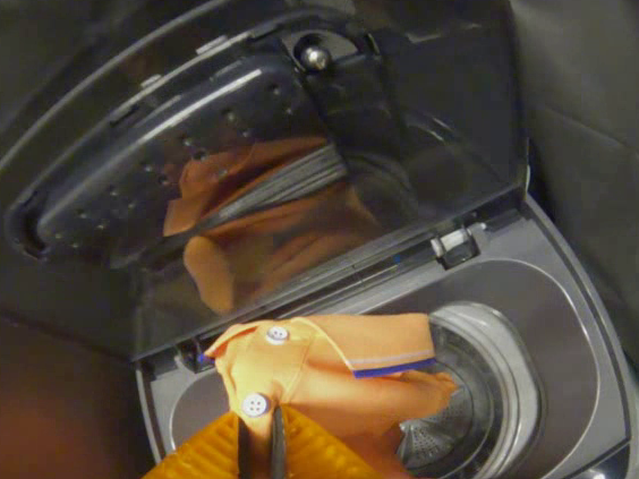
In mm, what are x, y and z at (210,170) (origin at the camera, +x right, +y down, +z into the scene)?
(-52, -39, 169)

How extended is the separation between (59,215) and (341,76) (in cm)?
15.8

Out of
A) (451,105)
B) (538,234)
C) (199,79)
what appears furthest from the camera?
(538,234)

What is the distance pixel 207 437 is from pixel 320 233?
0.159m

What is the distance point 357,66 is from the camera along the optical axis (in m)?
0.148

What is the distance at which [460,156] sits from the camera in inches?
8.30

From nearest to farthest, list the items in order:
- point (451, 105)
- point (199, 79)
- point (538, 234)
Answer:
point (199, 79)
point (451, 105)
point (538, 234)

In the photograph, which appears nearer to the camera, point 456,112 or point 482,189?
point 456,112

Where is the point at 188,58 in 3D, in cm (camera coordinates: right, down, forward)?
(-4.9, -8.6, 12.4)

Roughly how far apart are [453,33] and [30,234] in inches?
9.92

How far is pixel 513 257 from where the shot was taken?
235 millimetres

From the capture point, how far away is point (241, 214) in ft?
0.653

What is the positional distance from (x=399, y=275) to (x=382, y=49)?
18.9 cm

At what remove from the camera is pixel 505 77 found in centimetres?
16.6

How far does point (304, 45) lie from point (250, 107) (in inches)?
1.57

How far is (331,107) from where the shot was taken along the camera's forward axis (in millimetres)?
162

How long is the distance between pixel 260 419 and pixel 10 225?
0.172m

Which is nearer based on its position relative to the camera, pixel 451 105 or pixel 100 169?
pixel 100 169

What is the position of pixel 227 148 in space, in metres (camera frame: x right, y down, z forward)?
(-0.042, -0.049, 0.162)

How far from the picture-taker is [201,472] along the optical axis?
79 mm

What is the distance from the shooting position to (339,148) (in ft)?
0.604

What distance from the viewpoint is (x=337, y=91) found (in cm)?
15.6

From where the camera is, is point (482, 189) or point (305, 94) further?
point (482, 189)
